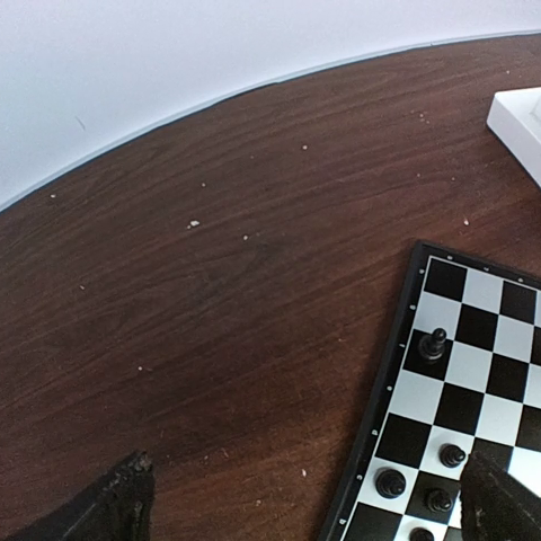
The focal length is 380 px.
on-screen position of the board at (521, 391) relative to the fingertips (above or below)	Above
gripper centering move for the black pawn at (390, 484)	Right 5.3 cm, then down 11.9 cm
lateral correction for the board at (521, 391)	Right
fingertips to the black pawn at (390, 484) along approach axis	8.0 cm
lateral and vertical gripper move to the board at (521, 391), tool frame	Right 15.4 cm, then down 8.2 cm
